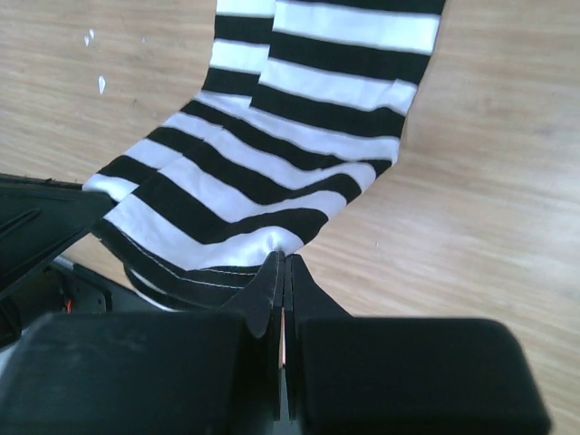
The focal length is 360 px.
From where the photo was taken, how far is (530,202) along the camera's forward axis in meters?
0.211

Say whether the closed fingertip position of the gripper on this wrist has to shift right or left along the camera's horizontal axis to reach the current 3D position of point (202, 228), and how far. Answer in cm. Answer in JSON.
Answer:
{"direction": "left", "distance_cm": 4.3}

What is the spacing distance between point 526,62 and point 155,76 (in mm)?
278

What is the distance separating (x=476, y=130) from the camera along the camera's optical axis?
8.39 inches

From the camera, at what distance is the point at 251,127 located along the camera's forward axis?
0.251 m

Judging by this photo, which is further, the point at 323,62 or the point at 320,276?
the point at 320,276

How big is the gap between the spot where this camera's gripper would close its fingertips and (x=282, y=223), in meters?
0.017

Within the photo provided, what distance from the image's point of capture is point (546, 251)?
0.214m

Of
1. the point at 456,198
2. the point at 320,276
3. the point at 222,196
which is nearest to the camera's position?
the point at 222,196

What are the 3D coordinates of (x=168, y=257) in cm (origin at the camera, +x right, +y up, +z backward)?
(-5.9, -2.0, -17.1)

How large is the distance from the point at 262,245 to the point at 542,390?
228 mm

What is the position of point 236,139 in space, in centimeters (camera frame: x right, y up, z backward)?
(-3.7, 5.3, -24.0)

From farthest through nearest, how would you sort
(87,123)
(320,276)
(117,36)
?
(87,123)
(117,36)
(320,276)

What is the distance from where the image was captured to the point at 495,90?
0.203 metres

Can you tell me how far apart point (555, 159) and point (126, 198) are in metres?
0.239

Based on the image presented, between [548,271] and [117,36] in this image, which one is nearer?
[548,271]

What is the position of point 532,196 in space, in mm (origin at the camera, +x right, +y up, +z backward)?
(144, 12, -210)

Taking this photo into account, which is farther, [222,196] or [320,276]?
[320,276]

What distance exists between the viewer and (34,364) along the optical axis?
3.2 cm

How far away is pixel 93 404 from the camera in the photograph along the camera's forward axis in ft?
0.098

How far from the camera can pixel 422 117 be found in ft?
0.736

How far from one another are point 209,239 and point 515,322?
207mm

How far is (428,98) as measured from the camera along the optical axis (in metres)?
0.220

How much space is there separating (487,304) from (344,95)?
17.1 cm

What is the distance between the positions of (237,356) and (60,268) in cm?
51.7

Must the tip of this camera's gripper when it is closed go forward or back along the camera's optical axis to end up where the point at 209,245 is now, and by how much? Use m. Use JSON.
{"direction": "forward", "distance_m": 0.024}

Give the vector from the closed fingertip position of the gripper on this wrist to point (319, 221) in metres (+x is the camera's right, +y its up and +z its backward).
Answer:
(0.016, 0.016, -0.012)
